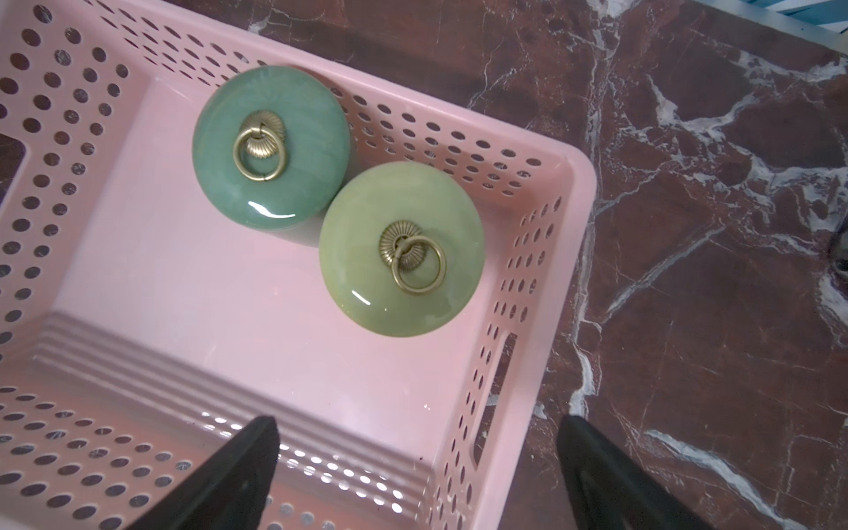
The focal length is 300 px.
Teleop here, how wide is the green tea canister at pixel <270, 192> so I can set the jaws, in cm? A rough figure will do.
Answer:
8 cm.
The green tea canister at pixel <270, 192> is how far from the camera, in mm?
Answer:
142 mm.
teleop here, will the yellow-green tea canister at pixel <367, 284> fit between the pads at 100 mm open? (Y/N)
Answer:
Y.
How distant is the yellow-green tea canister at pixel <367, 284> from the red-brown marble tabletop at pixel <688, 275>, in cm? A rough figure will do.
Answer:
25 cm.
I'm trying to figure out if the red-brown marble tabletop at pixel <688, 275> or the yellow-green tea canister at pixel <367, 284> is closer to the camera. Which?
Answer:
The yellow-green tea canister.
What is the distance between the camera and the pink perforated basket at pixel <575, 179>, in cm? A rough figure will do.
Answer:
15 cm.
